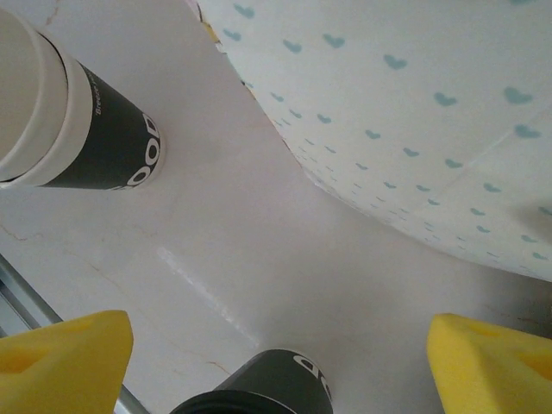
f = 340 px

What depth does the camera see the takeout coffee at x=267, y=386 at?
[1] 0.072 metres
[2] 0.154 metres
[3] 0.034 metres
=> 2
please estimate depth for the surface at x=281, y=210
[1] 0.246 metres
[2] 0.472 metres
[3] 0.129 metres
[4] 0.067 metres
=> 1
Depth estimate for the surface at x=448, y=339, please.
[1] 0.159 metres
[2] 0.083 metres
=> 2
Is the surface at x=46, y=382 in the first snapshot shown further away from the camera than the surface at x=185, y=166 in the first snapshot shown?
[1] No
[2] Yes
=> 1
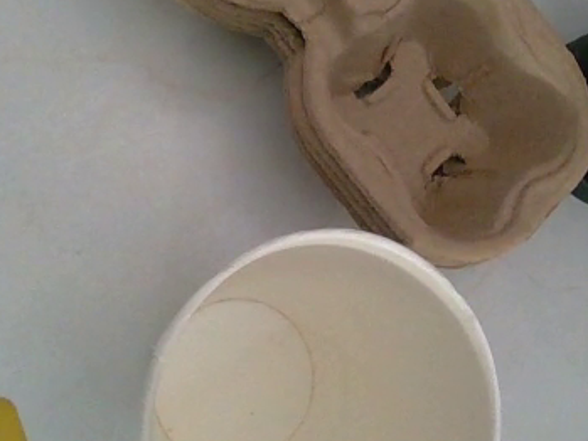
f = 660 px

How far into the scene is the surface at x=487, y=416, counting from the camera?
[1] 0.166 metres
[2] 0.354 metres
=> 1
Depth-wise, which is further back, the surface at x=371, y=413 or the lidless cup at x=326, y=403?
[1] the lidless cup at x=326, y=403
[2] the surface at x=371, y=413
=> 1
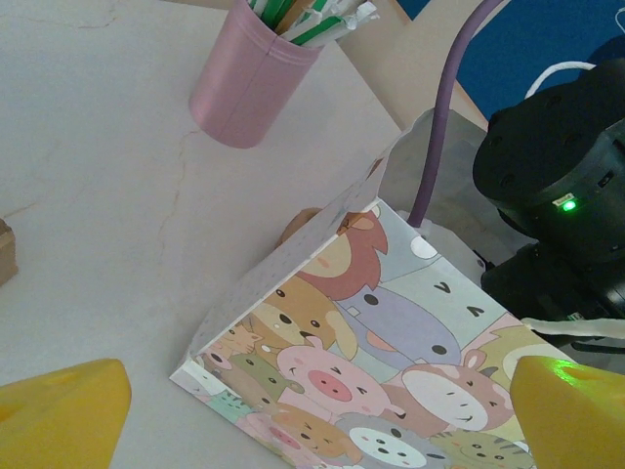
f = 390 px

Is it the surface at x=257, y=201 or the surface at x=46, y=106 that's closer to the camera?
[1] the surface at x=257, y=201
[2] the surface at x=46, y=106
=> 2
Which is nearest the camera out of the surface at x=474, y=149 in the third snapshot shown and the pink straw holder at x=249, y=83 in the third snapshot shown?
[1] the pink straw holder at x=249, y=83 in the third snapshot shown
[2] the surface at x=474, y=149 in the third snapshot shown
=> 2
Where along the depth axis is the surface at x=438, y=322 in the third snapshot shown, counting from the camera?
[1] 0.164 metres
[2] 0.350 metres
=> 1
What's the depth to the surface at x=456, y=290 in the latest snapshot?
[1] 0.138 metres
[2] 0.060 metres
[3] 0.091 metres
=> 1
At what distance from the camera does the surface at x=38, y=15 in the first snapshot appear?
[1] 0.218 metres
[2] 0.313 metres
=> 2
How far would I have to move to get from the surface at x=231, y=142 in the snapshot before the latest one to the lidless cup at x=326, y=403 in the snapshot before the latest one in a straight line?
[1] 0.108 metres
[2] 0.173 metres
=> 1
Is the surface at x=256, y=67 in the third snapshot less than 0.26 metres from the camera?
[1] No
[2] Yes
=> 1
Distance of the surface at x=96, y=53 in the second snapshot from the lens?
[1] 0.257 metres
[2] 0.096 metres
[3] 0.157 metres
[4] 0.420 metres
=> 1
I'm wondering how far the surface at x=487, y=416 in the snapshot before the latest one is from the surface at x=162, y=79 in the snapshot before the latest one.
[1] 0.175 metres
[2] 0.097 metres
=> 1
